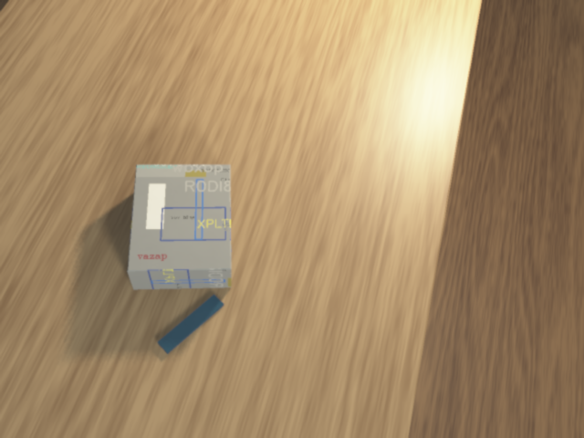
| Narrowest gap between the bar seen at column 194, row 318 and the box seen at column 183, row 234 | 8 mm |
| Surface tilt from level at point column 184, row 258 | 0° |
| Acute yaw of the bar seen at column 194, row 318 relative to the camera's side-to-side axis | 45° |
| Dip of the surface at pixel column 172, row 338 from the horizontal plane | 1° |
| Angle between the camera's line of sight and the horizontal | 59° |
